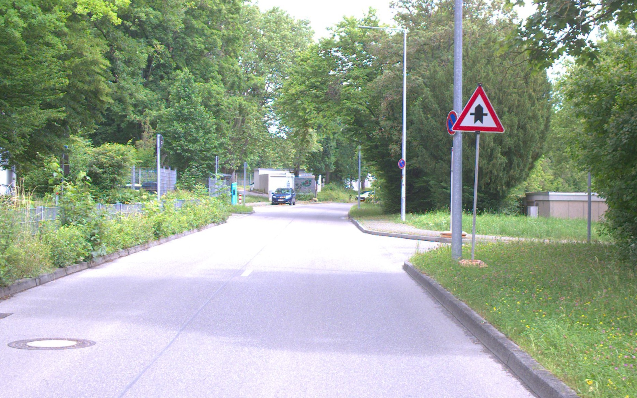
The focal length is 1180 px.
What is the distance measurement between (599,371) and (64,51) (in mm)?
31610

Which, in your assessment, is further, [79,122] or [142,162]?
[142,162]

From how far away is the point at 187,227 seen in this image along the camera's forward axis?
32.3 meters

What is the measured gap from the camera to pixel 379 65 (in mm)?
64700

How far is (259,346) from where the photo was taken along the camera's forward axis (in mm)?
10891

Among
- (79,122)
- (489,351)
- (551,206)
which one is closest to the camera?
(489,351)

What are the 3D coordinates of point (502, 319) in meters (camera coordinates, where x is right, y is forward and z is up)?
(1.84, 11.74, -1.19)

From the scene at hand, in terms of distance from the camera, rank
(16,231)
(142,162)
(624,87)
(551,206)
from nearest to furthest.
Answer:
(16,231), (624,87), (551,206), (142,162)

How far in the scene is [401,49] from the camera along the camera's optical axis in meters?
58.0

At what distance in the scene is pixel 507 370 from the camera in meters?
9.78

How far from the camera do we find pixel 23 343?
10.9 m

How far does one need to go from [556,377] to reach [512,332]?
2.31m

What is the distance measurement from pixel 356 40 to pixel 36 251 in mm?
45604

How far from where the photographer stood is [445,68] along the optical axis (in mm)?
53686

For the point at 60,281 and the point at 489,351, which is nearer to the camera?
the point at 489,351

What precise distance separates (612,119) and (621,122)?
1286 mm

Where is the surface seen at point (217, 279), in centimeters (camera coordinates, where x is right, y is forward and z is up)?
(-157, 1818, -124)

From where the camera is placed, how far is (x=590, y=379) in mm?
8165

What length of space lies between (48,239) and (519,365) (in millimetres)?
9669

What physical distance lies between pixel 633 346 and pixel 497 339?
1.96 metres

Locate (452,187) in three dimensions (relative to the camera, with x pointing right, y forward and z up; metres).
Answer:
(6.14, 53.90, 0.54)

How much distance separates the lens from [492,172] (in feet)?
172

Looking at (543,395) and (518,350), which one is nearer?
(543,395)
